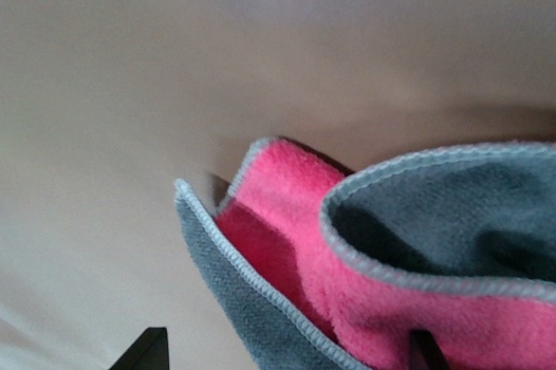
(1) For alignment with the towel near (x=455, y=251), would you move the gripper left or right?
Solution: right
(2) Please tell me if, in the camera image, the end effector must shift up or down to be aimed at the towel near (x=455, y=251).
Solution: up
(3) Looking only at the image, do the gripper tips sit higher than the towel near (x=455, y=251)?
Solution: no
